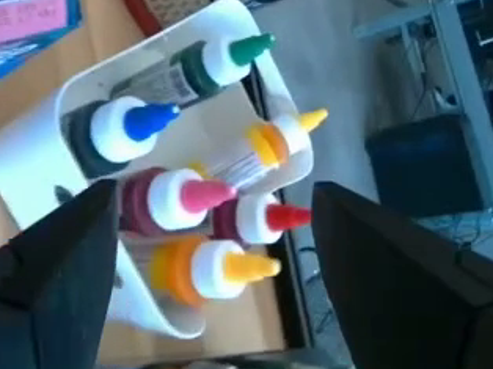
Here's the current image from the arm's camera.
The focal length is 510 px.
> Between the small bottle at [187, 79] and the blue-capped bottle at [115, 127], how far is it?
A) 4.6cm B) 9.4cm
B)
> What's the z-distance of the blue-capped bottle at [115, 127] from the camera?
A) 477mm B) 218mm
B)
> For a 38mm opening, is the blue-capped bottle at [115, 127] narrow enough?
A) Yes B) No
A)
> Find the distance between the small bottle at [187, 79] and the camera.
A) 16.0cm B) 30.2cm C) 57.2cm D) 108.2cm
B)
